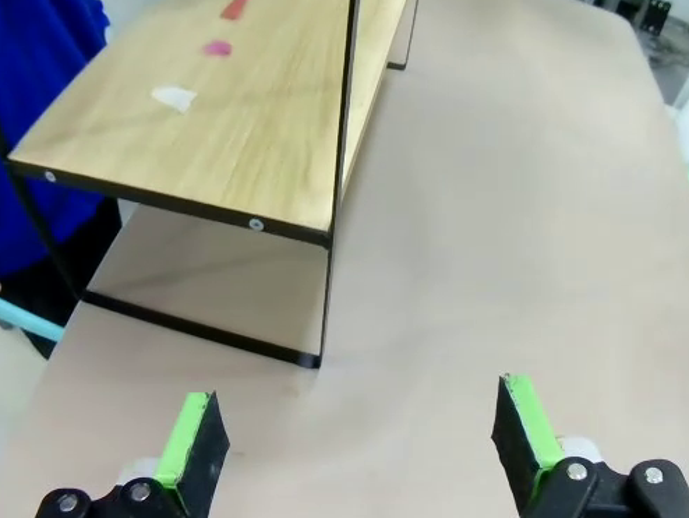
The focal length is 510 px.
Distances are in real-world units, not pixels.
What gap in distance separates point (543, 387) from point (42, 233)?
0.390m

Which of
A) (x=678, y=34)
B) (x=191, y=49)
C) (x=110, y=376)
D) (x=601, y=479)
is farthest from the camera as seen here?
(x=678, y=34)

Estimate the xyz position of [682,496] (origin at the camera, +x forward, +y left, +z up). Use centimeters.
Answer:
(8.0, -7.0, -4.9)

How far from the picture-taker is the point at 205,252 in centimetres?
41.9

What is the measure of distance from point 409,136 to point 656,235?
29.1 cm

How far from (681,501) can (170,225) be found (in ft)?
1.394

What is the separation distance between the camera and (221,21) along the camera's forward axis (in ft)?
1.112

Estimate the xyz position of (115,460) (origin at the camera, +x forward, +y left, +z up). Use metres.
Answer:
(0.312, 0.160, -0.143)

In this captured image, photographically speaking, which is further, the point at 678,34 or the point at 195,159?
the point at 678,34

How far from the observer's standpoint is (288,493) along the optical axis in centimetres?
31.4

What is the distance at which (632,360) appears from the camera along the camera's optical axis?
38.9cm

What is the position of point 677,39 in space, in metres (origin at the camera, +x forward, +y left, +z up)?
(3.191, -2.710, 1.733)

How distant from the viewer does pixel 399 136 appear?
20.51 inches

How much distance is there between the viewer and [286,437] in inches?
13.23

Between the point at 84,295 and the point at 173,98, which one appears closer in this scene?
the point at 173,98

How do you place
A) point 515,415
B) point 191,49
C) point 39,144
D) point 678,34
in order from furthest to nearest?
point 678,34 > point 191,49 > point 39,144 > point 515,415

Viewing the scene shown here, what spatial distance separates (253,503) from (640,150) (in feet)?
1.906

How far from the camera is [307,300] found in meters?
0.400

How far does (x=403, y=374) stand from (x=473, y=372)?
0.181 feet

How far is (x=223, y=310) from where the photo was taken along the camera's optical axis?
0.388m

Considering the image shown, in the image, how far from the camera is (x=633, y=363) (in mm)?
387

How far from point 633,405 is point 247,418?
312mm

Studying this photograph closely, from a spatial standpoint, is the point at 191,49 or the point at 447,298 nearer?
the point at 191,49
